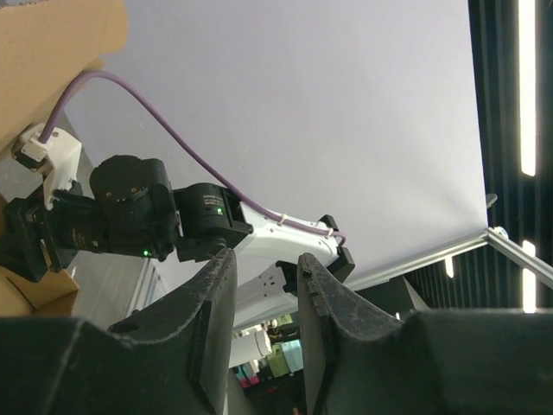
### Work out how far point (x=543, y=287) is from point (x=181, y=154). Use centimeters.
305.8 cm

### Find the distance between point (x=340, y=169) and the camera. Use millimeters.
941 mm

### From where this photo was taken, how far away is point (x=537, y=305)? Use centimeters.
290.0 cm

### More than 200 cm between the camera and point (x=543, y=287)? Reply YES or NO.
YES

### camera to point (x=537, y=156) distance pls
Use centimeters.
239.7 cm

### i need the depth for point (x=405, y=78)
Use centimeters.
87.6 cm

